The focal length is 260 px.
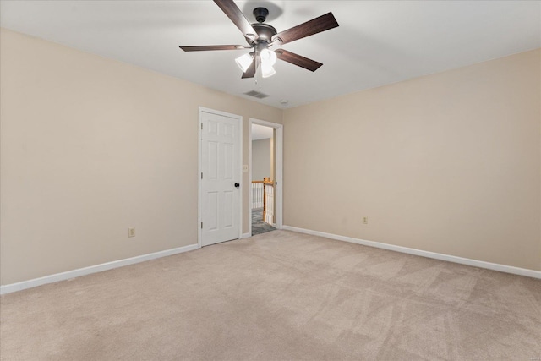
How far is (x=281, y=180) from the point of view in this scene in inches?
212

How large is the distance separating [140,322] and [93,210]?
1.64m

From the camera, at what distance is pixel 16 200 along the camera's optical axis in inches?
99.3

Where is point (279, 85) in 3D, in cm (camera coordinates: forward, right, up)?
(398, 14, 146)

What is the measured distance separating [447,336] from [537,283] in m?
1.76

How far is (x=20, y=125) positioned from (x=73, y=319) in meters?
1.95

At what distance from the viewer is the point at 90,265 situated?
9.68ft

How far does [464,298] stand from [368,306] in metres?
0.96

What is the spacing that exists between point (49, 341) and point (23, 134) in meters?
1.99

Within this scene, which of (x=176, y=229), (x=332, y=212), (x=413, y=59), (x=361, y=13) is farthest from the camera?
(x=332, y=212)

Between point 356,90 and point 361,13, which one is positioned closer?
point 361,13

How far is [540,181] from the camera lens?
9.19 ft

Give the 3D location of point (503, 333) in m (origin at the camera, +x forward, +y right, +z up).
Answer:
(1.85, 1.67, -1.10)

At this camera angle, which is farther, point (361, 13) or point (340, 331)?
point (361, 13)

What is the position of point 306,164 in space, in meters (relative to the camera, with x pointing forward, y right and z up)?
(5.01, 0.70, 0.31)

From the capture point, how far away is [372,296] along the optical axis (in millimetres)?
2408

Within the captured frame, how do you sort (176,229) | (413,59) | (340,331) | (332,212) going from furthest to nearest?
(332,212)
(176,229)
(413,59)
(340,331)

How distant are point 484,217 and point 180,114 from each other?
422 centimetres

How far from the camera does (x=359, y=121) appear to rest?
14.0 ft

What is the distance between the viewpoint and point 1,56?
2447 millimetres

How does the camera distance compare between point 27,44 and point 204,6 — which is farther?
point 27,44

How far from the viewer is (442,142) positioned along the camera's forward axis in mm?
3434

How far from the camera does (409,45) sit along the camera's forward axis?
274cm
